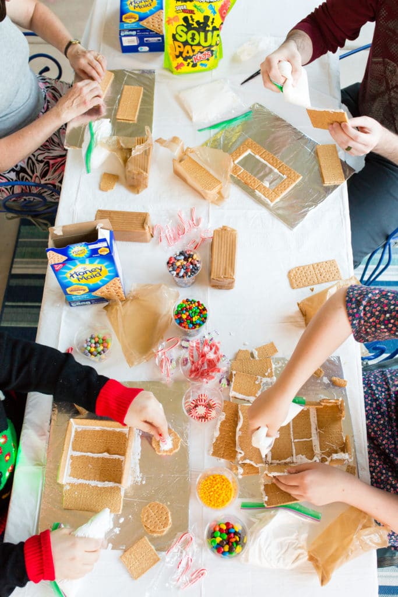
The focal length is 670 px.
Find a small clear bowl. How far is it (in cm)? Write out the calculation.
Location: (224, 537)
Edges: (224, 513), (228, 559)
Size in pixels = sqrt((228 - 224)^2 + (559 - 513)^2) = 46 px
Physical size ≈ 11.0 cm
Depth = focal length * physical size / size in pixels = 670 * 11.0 / 46 = 160.2 cm
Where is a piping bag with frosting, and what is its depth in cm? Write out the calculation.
Location: (263, 430)
Edges: (254, 447), (304, 401)
Size in pixels = sqrt((304 - 254)^2 + (447 - 401)^2) = 68 px
Physical size ≈ 16.5 cm
Depth = focal length * physical size / size in pixels = 670 * 16.5 / 68 = 162.6 cm
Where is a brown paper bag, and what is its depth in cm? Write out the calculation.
Location: (142, 320)
Edges: (126, 360), (158, 284)
Size in pixels = sqrt((158 - 126)^2 + (360 - 284)^2) = 82 px
Physical size ≈ 22.6 cm
Depth = focal length * physical size / size in pixels = 670 * 22.6 / 82 = 184.7 cm
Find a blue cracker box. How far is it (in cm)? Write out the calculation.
Location: (85, 262)
Edges: (70, 224), (102, 302)
Size in pixels = sqrt((102 - 70)^2 + (302 - 224)^2) = 84 px
Physical size ≈ 21.4 cm
Depth = focal length * physical size / size in pixels = 670 * 21.4 / 84 = 170.7 cm
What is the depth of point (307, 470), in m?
1.61
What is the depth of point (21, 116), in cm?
217.0
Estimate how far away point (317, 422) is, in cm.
171.0
